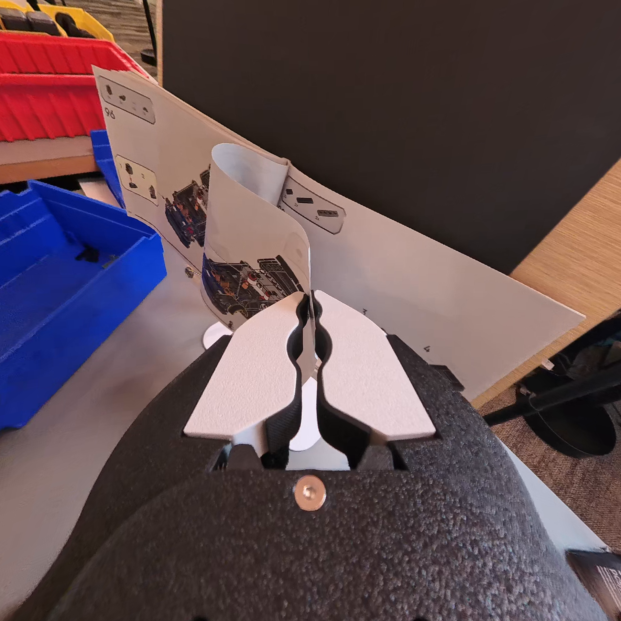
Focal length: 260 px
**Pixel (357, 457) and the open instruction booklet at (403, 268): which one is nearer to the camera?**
pixel (357, 457)

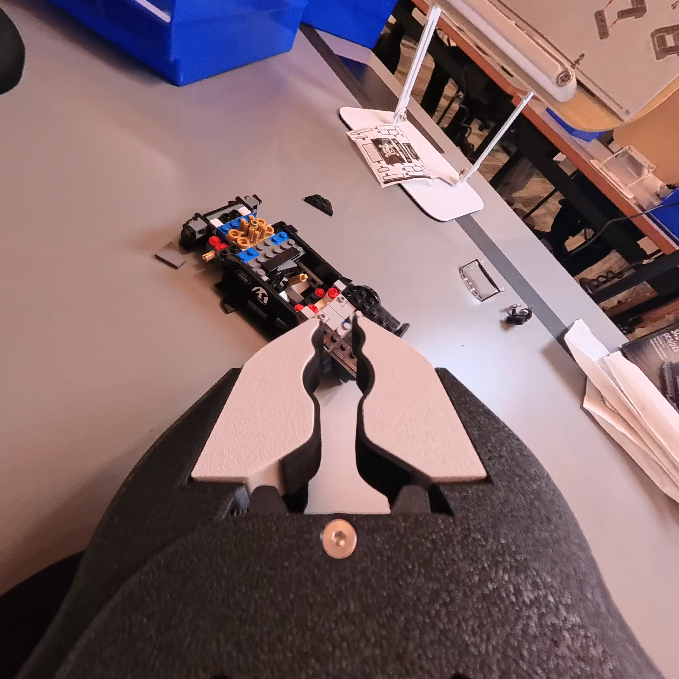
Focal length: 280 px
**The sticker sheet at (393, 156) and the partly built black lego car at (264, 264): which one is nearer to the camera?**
partly built black lego car

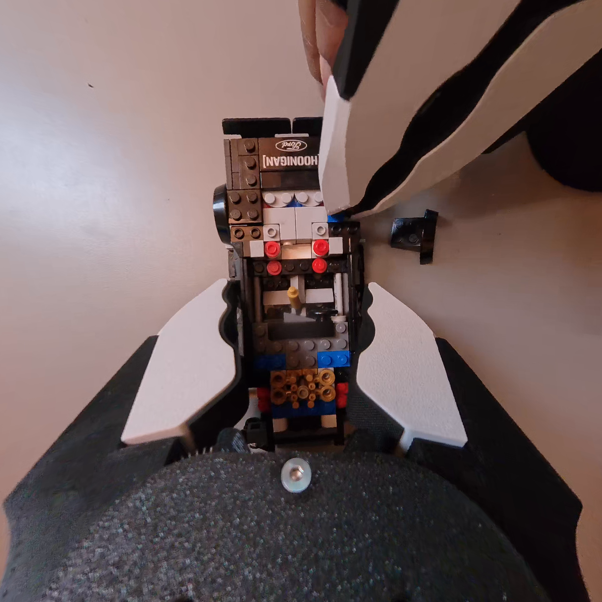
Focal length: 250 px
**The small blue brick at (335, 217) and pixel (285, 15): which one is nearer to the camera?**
small blue brick at (335, 217)

